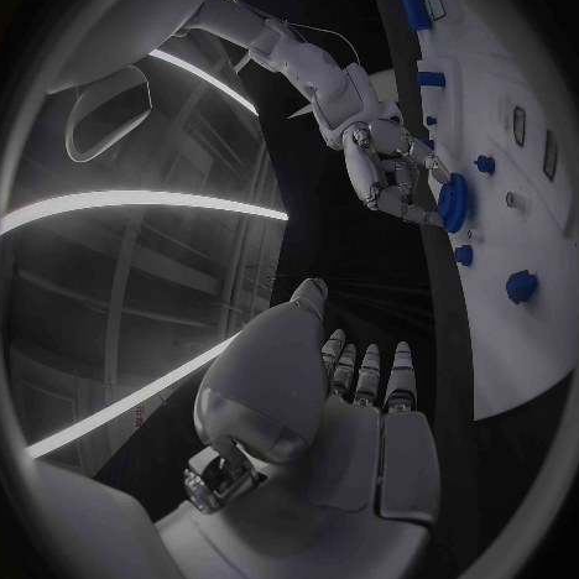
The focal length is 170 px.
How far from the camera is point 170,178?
63.30 inches

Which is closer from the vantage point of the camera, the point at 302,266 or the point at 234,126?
the point at 302,266

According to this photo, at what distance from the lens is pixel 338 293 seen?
1096 millimetres

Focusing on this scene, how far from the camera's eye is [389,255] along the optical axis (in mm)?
1018

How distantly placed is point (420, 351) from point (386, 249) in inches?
24.33

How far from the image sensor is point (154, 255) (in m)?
1.505

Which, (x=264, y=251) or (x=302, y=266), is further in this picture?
(x=264, y=251)

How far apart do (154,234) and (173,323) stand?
959mm

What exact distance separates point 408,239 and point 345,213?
54.4 centimetres

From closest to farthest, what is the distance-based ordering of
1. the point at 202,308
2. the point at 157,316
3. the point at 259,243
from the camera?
the point at 157,316, the point at 202,308, the point at 259,243

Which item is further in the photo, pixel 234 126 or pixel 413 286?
pixel 234 126

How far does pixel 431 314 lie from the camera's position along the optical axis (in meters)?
0.707

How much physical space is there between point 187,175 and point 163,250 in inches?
33.22

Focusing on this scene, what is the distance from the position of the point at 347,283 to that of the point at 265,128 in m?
1.290

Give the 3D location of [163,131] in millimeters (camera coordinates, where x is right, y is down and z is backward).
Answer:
(-1520, -1521, -1373)

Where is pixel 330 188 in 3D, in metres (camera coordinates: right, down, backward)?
(0.346, -0.680, -1.308)

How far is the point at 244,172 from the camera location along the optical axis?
2637mm

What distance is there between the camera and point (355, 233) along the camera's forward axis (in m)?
1.213

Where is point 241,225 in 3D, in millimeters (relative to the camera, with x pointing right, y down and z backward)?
(-724, -774, -2452)

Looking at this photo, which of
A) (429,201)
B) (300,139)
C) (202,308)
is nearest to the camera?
(429,201)

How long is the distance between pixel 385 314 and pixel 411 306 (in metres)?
0.165

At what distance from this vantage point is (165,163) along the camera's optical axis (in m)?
1.511

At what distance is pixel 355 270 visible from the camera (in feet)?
3.703
